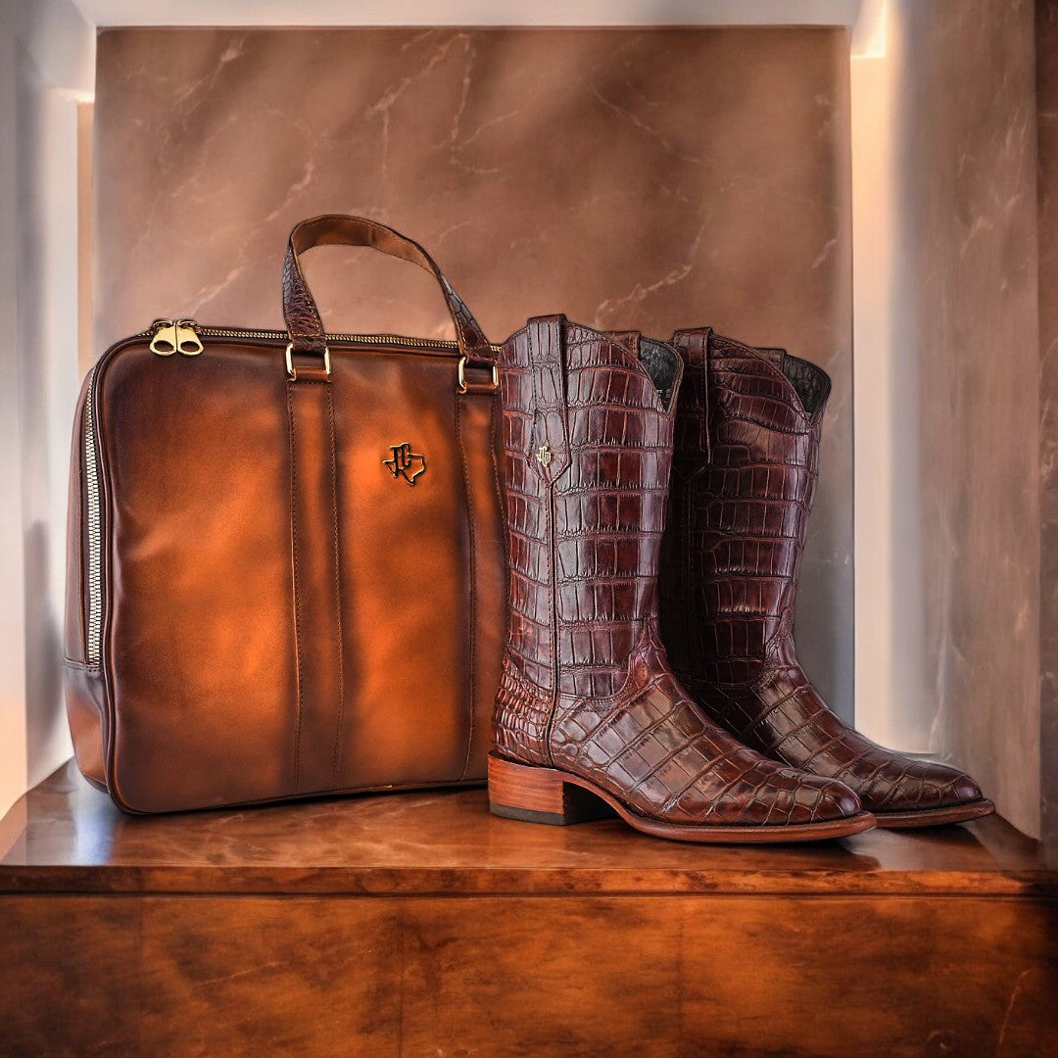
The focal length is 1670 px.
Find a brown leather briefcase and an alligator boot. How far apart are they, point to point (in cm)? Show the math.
Brown leather briefcase: pixel (286, 554), depth ≈ 127.2 cm
Alligator boot: pixel (607, 612), depth ≈ 120.4 cm
Difference across the image ≈ 24.5 cm
Depth difference = 127.2 − 120.4 = 6.8 cm
Straight-line distance = √(difference across the image² + depth difference²) = √(24.5² + 6.8²) = 25.4 cm
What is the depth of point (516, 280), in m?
1.59
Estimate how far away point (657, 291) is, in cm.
159.6
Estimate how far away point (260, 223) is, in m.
1.59
